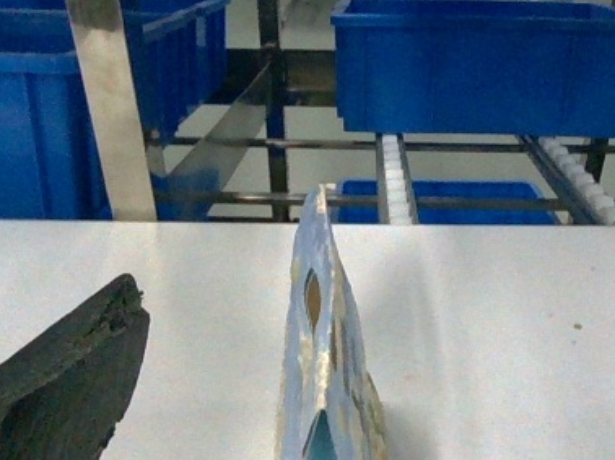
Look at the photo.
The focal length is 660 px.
State the lateral offset of the flower gift bag seen at column 329, row 400 with respect to the gripper tips. Use m.
0.02 m left.
If the hand keeps moving straight where it points, how far until the fingertips are level with the flower gift bag seen at column 329, row 400? Use m.
About 0.07 m.
As viewed from the wrist camera, by how much is the flower gift bag seen at column 329, row 400 above or below the gripper's line? Use m.
0.11 m down.
